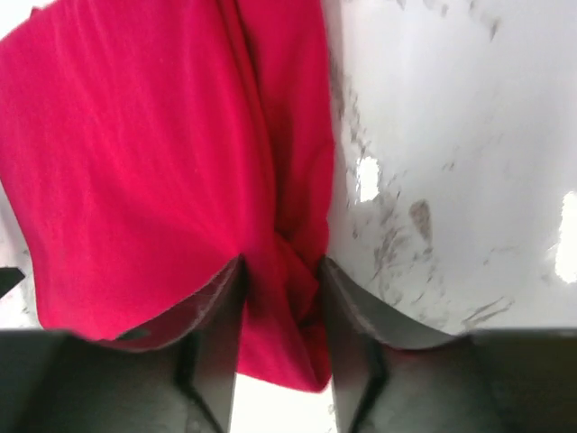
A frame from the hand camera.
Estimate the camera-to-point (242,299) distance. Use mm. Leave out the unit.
134
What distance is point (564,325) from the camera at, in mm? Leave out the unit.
110
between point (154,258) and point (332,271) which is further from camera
point (154,258)
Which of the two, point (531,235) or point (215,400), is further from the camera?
point (531,235)
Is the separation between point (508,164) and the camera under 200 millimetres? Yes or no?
yes
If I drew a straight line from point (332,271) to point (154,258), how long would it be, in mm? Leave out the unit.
100
